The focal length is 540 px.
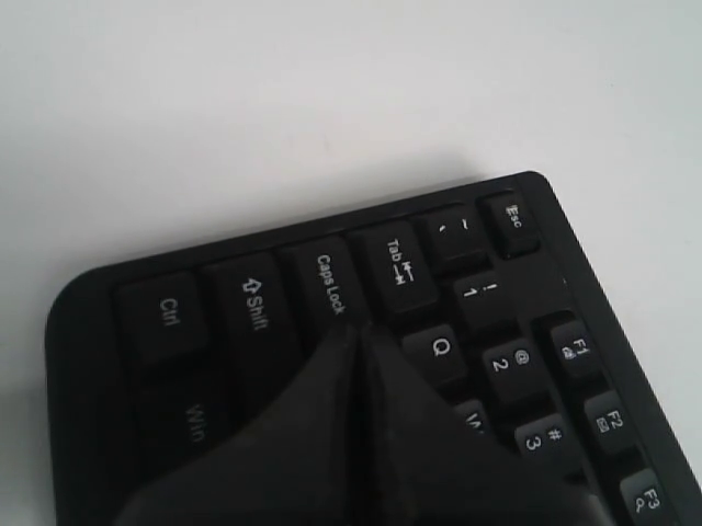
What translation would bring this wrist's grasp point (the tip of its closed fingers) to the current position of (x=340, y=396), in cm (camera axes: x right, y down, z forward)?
(-0.3, -0.9, -3.6)

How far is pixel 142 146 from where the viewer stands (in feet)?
0.505

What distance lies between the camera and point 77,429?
114 mm

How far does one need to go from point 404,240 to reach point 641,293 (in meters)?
0.096

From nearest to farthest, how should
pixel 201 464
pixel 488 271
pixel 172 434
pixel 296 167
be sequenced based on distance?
pixel 201 464 → pixel 172 434 → pixel 488 271 → pixel 296 167

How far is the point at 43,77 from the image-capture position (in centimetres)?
15.3

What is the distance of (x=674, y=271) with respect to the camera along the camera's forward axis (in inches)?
7.57

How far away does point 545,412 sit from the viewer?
0.134m

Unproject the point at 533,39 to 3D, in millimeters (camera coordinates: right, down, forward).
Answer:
(72, -79, 215)

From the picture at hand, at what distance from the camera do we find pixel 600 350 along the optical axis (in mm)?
146

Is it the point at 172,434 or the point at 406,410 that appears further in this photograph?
the point at 172,434

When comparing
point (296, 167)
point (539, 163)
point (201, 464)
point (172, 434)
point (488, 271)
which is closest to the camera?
point (201, 464)

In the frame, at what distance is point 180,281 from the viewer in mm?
127

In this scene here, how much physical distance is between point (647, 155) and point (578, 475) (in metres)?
0.133

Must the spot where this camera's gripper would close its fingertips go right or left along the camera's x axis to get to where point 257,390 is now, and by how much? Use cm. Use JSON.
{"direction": "left", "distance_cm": 2.2}

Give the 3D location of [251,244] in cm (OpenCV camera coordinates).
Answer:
(-2.5, 0.1, 13.7)

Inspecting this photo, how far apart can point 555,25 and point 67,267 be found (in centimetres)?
19.9

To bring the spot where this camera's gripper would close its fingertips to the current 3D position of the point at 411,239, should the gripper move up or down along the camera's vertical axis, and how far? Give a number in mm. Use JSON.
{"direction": "up", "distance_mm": 34}

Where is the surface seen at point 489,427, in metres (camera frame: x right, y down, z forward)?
(0.033, 0.045, 0.130)

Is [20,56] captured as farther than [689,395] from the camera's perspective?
No

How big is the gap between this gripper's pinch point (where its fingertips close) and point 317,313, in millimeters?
21

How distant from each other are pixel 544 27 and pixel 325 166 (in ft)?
0.384

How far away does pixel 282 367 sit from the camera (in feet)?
0.406

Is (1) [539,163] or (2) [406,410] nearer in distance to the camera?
(2) [406,410]

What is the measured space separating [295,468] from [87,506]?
72 millimetres

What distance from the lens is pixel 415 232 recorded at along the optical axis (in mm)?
146

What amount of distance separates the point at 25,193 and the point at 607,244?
0.180 metres
